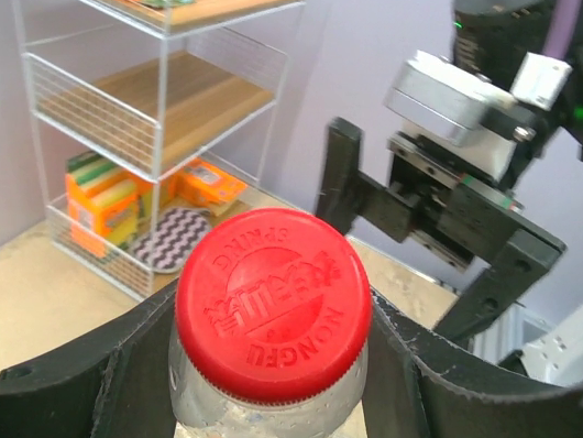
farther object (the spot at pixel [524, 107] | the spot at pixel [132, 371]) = the spot at pixel [524, 107]
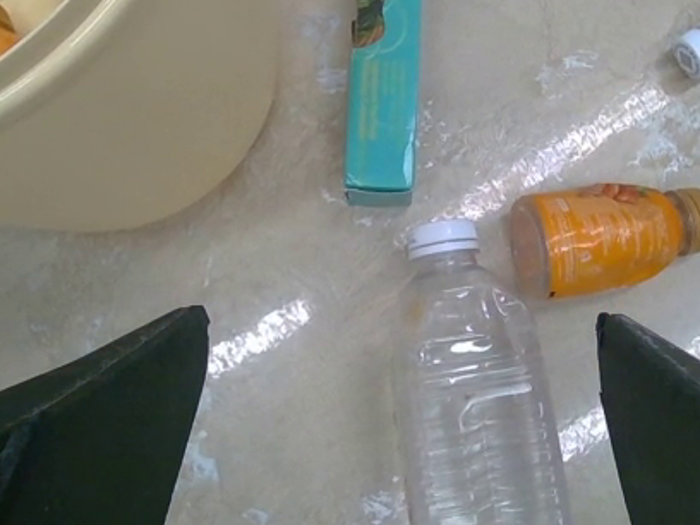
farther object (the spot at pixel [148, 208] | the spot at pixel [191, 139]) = the spot at pixel [148, 208]
